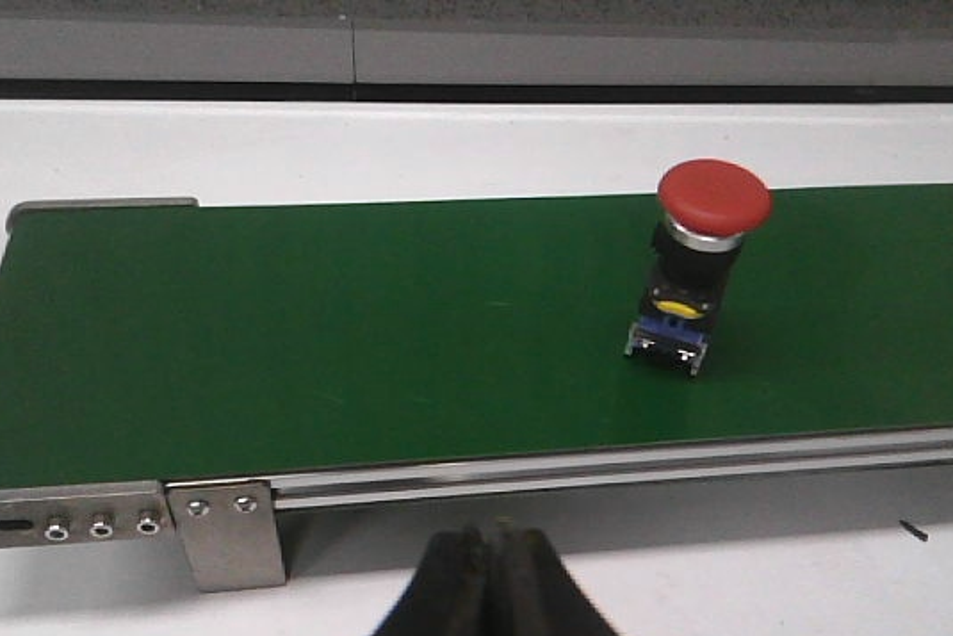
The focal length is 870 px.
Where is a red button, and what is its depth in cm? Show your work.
Location: (711, 196)
Edges: (659, 197), (770, 197)
Span in the image = 770 - 659 = 111 px
Physical span ~ 3.6 cm
Depth = focal length * physical span / span in the image = 870 * 3.6 / 111 = 28.2 cm
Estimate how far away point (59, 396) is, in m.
0.315
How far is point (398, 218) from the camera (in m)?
0.398
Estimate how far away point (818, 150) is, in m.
0.590
